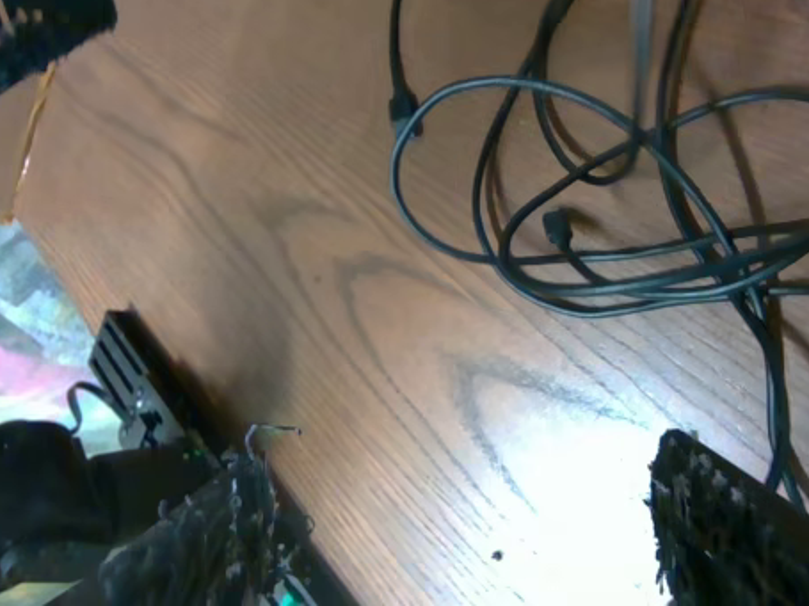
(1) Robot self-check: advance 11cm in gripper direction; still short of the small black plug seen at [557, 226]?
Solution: Yes.
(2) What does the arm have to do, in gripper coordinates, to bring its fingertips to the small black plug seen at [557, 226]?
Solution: Right: 5.4cm; down: 2.4cm; forward: 20.5cm.
